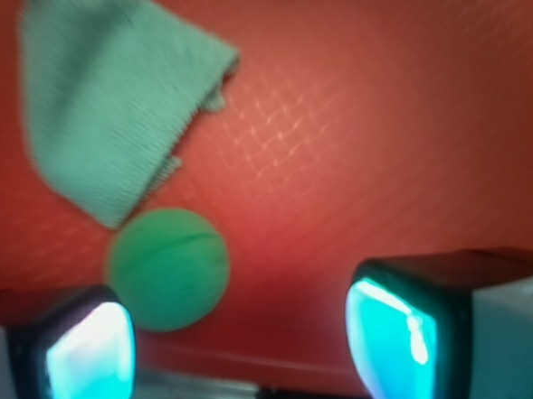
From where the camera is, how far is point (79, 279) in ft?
0.381

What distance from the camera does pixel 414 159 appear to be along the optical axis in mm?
138

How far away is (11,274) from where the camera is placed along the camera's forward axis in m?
0.112

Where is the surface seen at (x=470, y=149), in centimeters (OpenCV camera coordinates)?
(9.7, -2.4, 14.3)

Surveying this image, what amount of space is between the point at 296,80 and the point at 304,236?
68 mm

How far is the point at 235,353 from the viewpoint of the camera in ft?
0.362

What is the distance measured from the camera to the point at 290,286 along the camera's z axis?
12.8 centimetres

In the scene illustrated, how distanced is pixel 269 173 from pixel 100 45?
0.082 m

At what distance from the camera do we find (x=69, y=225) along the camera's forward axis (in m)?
0.116

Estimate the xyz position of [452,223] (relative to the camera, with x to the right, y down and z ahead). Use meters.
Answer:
(0.087, 0.011, 0.140)

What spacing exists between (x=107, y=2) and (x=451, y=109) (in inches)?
6.09

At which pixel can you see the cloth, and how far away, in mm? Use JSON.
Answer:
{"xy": [106, 114], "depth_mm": 106}

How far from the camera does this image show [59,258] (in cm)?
11.5

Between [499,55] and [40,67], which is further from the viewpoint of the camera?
[499,55]

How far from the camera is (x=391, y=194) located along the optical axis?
136mm

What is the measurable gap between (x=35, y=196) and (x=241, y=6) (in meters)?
0.121

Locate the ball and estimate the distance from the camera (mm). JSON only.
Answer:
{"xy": [168, 268], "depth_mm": 115}
